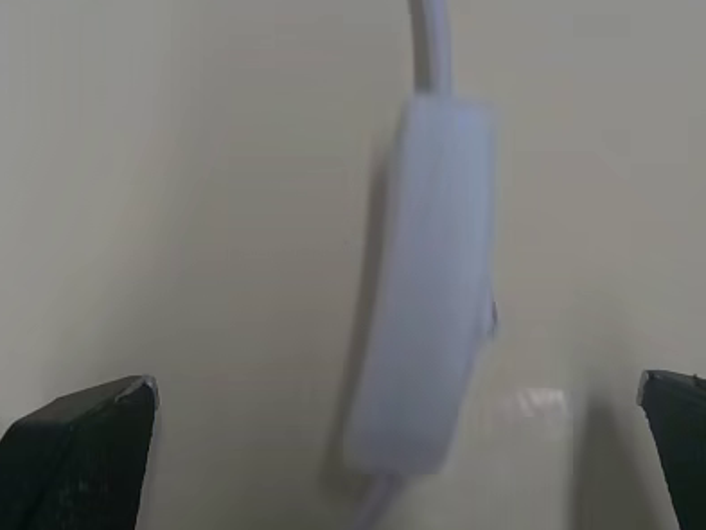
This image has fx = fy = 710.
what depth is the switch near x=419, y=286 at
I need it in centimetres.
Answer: About 10.8 centimetres
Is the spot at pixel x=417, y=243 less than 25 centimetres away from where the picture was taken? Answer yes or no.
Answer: Yes
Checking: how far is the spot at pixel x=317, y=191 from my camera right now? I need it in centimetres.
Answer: About 13.3 centimetres
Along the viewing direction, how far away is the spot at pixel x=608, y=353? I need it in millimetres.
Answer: About 119 millimetres
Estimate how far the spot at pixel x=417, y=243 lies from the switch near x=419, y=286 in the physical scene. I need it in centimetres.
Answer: About 0.7 centimetres
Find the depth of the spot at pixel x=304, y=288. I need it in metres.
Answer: About 0.125 metres
